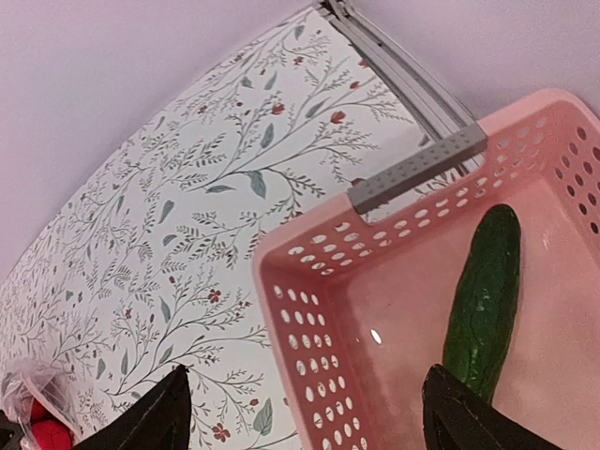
Would the dark green cucumber at 483,300 sit on the left once the photo is rotated through 180 degrees?
=> yes
Moving the dark green cucumber at 483,300 which way, left or right, would make it more off-centre in the picture?
=> right
